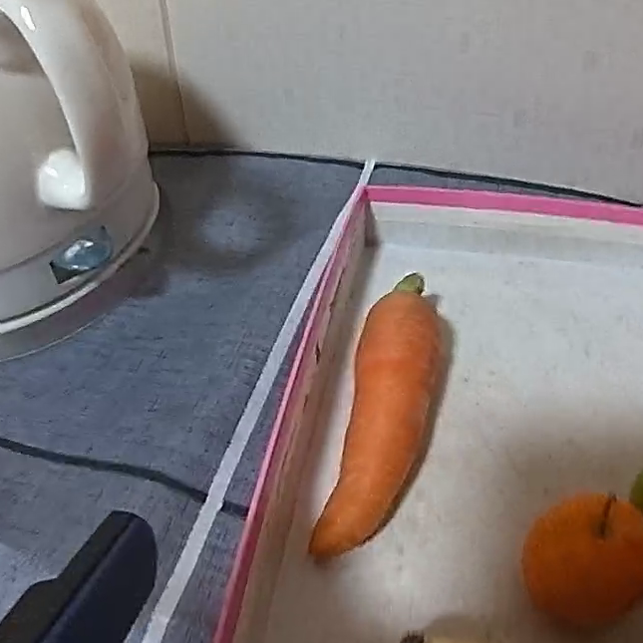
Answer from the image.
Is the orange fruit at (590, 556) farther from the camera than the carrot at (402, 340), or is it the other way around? carrot
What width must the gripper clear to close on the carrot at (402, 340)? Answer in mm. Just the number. 25
